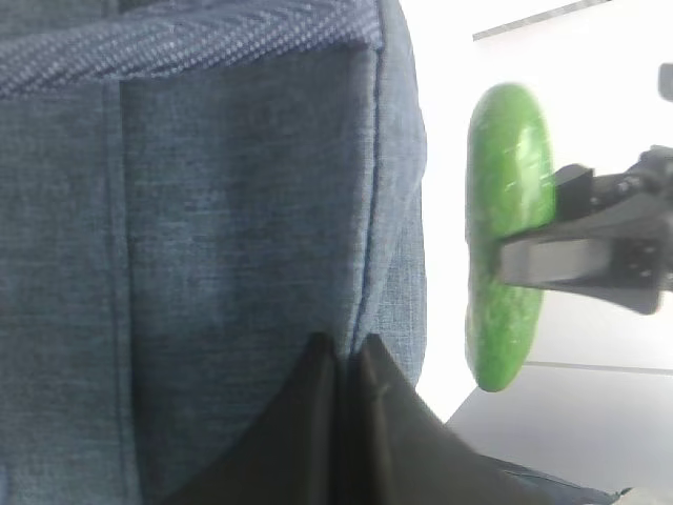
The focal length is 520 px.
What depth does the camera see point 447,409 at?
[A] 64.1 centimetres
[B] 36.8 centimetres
[A] 64.1 centimetres
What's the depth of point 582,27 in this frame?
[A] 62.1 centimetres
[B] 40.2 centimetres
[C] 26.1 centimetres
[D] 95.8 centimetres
[D] 95.8 centimetres
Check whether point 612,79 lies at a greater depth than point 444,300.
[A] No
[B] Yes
[B] Yes
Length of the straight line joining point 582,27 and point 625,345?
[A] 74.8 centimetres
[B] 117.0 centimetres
[A] 74.8 centimetres
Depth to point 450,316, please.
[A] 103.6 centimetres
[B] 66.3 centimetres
[B] 66.3 centimetres
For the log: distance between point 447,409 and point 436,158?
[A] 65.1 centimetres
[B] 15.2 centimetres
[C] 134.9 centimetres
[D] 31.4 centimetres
[D] 31.4 centimetres
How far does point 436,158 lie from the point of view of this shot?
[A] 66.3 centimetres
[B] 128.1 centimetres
[A] 66.3 centimetres
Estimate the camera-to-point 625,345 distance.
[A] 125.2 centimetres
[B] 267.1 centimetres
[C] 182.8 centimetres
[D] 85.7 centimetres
[A] 125.2 centimetres
